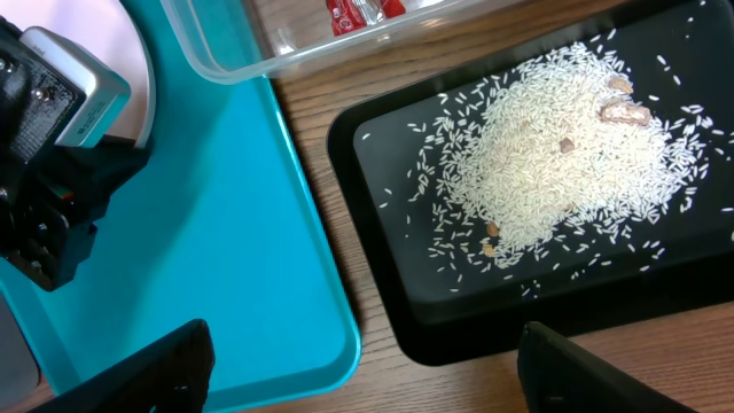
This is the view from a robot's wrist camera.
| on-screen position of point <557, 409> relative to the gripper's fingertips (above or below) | Below |
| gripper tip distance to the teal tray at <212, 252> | 25 centimeters |
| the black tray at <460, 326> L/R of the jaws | Right |
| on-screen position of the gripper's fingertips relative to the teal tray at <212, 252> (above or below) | Below |
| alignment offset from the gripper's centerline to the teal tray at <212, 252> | Left by 13 centimeters and down by 9 centimeters |
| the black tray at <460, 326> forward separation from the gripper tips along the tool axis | 15 centimeters |
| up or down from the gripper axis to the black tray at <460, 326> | Down |
